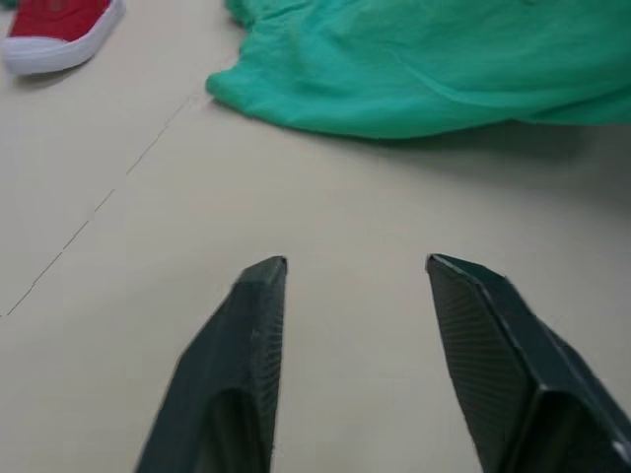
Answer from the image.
Give me the direct distance from the shorts at [423, 69] to point [479, 434]. In millimeters, please. Reply in plain English. My estimate is 245 millimeters.
Does point [186, 368] fall at a range of less than 80 millimeters from the camera? Yes.
Which one is closer to the lens, point [236, 290] or the shorts at [423, 69], in this image? Reply in plain English. That would be point [236, 290].
Is distance camera to point [262, 294] smaller than 200 millimeters? Yes.
If I'm looking through this camera, how far away is point [472, 36]? In millimeters, please. Reply in plain English. Its depth is about 241 millimeters.
is point [228, 323] behind point [351, 54] depth-wise No.
Find the distance between point [479, 434] and the camera. In millimeters, please. Reply in plain English. Point [479, 434] sits about 71 millimeters away.
